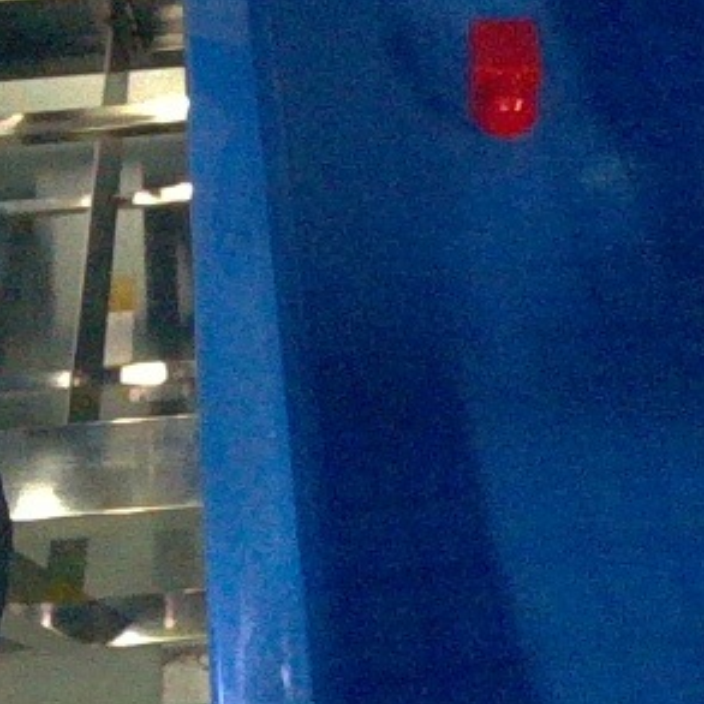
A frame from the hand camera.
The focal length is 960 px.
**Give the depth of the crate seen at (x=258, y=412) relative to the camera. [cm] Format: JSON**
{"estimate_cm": 19.3}

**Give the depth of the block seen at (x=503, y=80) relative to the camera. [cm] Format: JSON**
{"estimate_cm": 45.3}

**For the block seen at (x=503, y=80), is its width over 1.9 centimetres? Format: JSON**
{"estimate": true}

